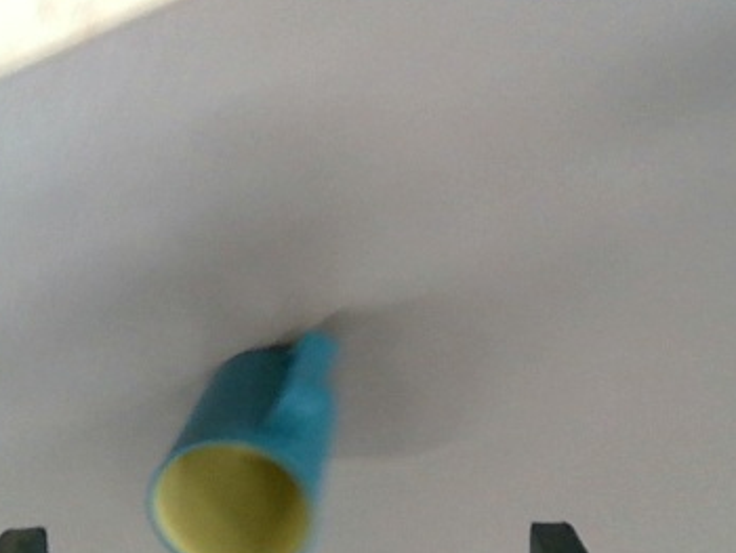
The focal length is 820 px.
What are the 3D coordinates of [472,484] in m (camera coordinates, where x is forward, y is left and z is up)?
(0.487, -0.061, -0.122)

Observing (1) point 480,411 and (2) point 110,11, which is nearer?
(2) point 110,11

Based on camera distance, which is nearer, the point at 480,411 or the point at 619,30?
the point at 619,30

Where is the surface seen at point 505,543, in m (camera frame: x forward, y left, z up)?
(0.501, -0.083, -0.161)

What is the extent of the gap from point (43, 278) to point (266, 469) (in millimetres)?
170

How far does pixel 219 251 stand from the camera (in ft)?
1.452

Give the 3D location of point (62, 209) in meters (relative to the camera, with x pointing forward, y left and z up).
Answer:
(0.437, 0.167, 0.037)

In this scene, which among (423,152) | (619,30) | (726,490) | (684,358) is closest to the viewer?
(619,30)

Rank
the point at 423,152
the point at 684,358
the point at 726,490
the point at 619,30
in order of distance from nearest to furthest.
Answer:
the point at 619,30, the point at 423,152, the point at 684,358, the point at 726,490

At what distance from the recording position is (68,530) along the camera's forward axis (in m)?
0.523

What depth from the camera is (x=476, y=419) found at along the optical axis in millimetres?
470

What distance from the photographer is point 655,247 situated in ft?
1.390

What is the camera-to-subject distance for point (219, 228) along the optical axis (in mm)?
437

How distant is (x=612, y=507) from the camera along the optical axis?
486mm

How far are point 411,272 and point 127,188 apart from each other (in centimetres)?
15.9

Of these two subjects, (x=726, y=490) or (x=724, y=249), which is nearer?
(x=724, y=249)

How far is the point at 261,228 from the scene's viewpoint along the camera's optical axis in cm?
43.5

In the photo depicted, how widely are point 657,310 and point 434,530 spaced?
0.620ft

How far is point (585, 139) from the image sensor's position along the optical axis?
15.95 inches

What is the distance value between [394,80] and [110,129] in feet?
0.494

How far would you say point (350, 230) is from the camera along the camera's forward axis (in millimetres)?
432

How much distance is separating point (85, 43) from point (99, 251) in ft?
0.371

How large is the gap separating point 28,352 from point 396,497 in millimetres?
234
